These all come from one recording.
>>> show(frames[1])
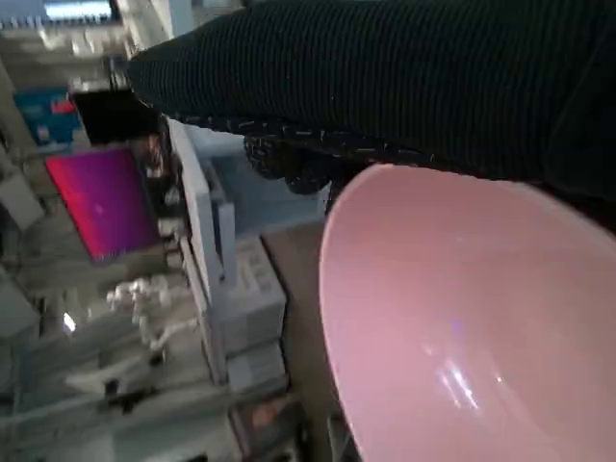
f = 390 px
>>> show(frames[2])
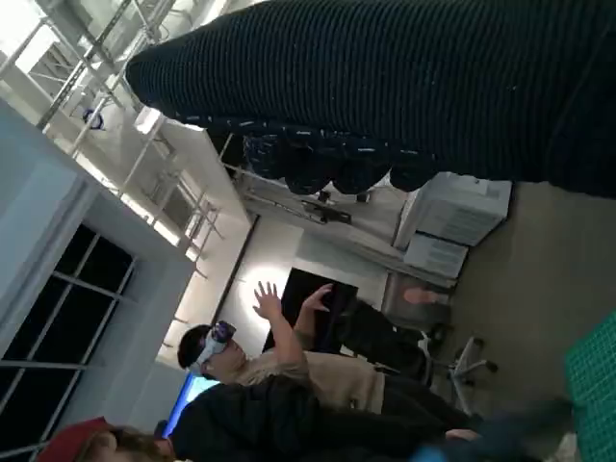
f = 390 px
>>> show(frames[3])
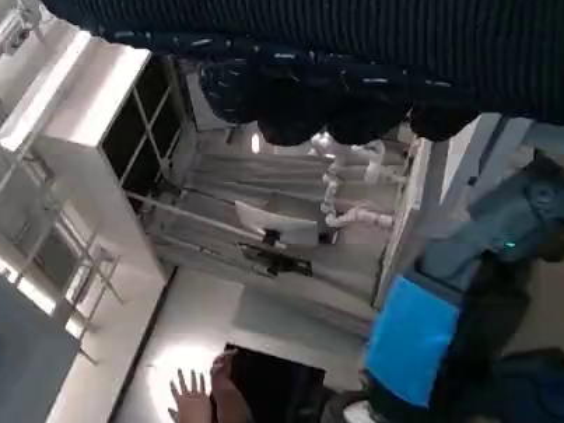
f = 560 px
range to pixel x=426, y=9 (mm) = 101
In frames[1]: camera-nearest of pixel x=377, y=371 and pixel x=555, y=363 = pixel x=555, y=363
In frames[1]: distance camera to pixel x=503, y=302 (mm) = 157
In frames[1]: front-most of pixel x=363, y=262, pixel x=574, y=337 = pixel x=574, y=337
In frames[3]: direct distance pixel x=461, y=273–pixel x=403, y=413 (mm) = 60
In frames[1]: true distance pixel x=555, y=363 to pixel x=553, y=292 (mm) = 27
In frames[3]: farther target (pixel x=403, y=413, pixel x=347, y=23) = pixel x=403, y=413
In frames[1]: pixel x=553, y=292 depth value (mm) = 137
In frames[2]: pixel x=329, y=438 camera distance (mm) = 720
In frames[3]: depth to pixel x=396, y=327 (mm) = 218
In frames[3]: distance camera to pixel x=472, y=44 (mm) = 102
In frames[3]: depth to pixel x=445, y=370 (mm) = 213
